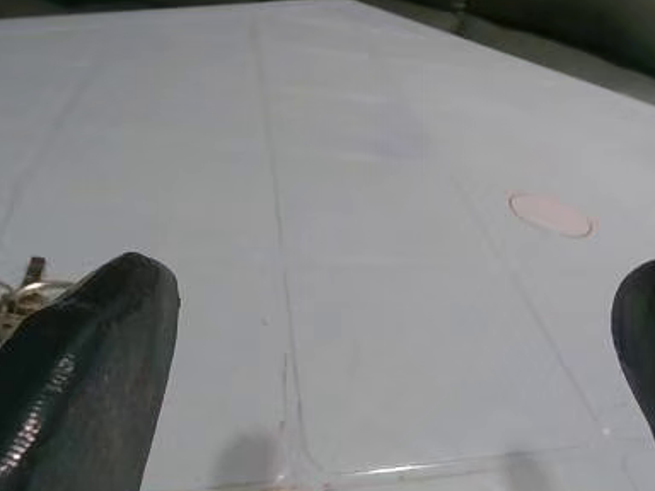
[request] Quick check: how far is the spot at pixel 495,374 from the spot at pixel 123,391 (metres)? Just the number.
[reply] 0.197
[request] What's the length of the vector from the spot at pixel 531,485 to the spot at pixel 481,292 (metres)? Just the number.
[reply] 0.108
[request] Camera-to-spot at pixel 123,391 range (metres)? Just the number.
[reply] 0.079
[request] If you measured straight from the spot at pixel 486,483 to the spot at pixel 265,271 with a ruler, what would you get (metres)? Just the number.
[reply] 0.120
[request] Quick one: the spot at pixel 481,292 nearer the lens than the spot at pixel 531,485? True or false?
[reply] False
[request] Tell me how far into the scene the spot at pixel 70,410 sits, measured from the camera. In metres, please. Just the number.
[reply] 0.064
